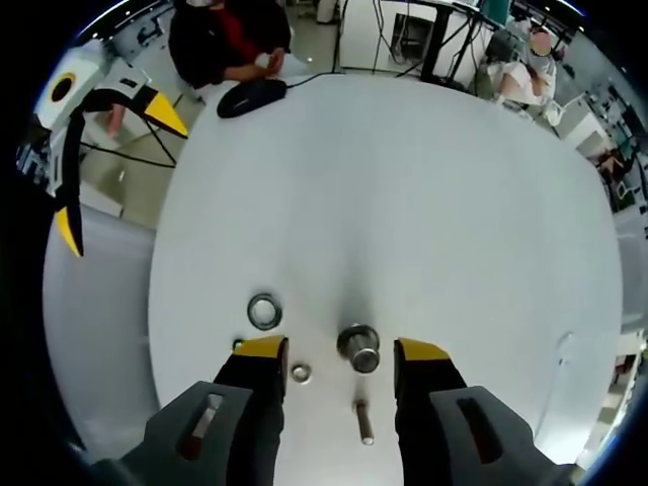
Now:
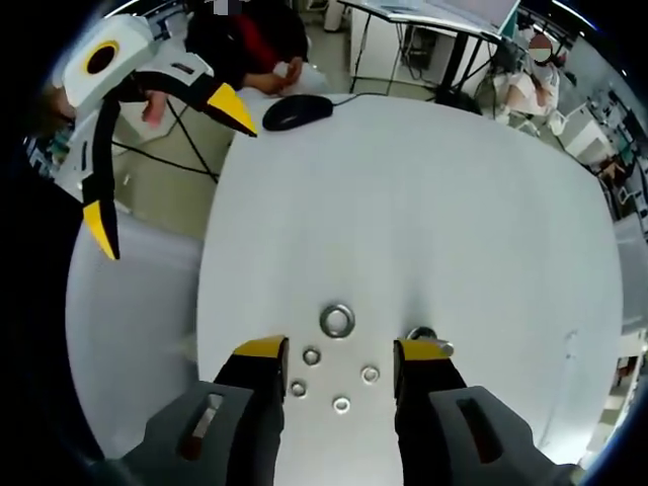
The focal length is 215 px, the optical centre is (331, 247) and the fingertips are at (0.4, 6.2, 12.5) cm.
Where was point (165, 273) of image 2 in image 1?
[125, 263]
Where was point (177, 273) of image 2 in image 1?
[135, 262]
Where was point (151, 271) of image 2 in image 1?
[111, 261]
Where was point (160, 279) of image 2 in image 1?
[120, 268]
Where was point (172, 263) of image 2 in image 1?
[131, 253]
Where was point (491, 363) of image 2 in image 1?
[481, 362]
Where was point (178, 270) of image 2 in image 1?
[136, 259]
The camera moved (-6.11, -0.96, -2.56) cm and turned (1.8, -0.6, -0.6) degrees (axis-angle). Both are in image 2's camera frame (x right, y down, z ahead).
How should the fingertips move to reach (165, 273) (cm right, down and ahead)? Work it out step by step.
Match in image 1: (125, 263)
Lens distortion: too large to triangulate
Estimated depth ≈ 20.7 cm
Right of the camera ≈ -20.7 cm
Down from the camera ≈ 3.2 cm
From the fingertips = (right, down, depth) − fingertips = (-20.7, 3.2, 20.7) − (0.4, 6.2, 12.5) = (-21.1, -3.0, 8.2) cm
Would closing now pinch that exact spot? no
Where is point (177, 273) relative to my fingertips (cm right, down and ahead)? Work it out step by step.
Match in image 1: (135, 262)
Lens distortion: too large to triangulate
Estimated depth ≈ 22.2 cm
Right of the camera ≈ -19.7 cm
Down from the camera ≈ 3.3 cm
From the fingertips = (right, down, depth) − fingertips = (-19.7, 3.3, 22.2) − (0.4, 6.2, 12.5) = (-20.1, -2.9, 9.7) cm
Would closing now pinch that exact spot? no
